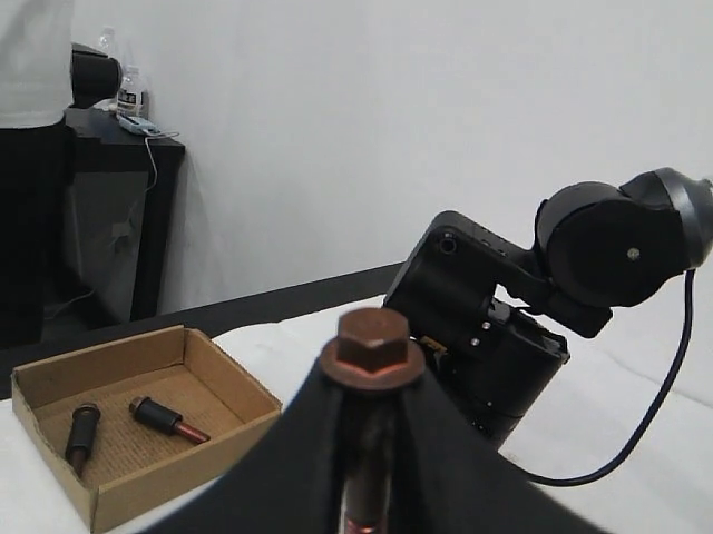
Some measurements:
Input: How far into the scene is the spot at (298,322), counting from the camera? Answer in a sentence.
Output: The z-distance from the camera to the spot at (298,322) is 680 mm.
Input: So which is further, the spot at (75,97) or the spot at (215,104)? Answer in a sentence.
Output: Depth comparison of the spot at (75,97) and the spot at (215,104): the farther is the spot at (215,104).
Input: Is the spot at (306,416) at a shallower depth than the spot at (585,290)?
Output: yep
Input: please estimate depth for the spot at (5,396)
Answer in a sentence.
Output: Measured from the camera, the spot at (5,396) is 463 mm away.
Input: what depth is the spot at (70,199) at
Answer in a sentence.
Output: The depth of the spot at (70,199) is 1776 mm.
